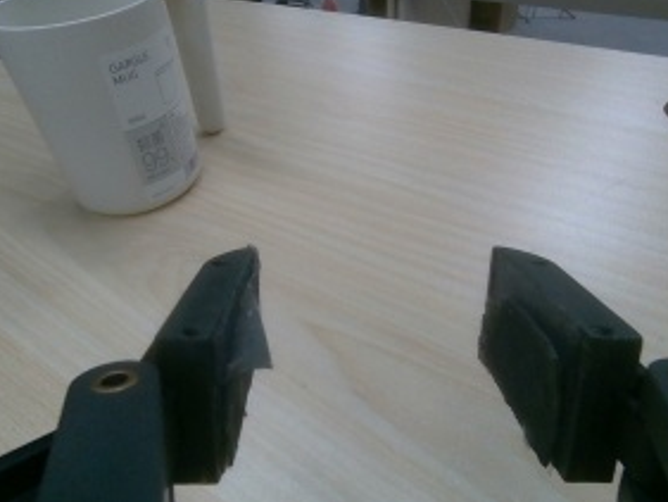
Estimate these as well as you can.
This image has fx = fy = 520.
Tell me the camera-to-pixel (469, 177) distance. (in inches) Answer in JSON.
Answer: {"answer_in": 10.7}
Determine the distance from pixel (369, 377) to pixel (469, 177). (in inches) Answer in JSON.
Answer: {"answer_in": 5.3}
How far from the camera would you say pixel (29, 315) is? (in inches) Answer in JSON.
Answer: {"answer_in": 8.5}
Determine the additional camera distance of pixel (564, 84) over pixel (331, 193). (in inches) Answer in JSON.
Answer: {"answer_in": 3.2}
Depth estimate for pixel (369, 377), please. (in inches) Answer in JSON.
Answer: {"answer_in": 7.2}
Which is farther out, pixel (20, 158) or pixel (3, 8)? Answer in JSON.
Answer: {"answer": "pixel (20, 158)"}
